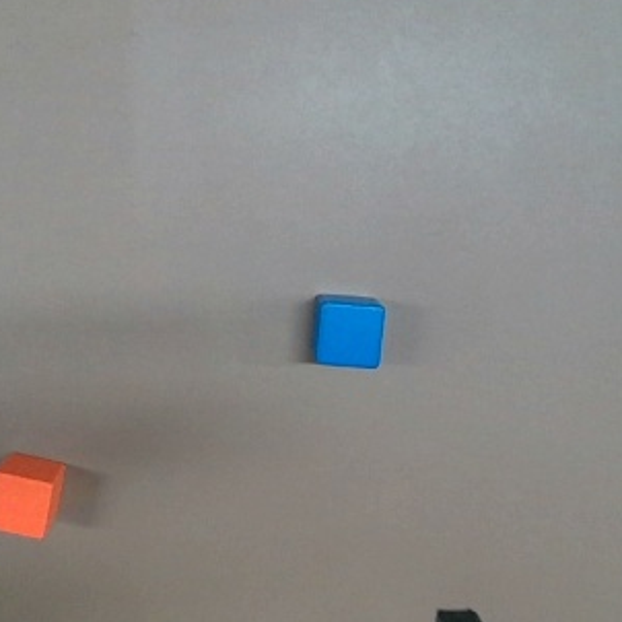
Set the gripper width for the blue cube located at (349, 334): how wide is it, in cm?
5.4 cm

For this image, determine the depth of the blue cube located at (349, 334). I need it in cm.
61.4 cm

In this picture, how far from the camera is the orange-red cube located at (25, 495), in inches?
25.3 in

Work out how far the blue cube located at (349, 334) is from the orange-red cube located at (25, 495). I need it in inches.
11.4 in

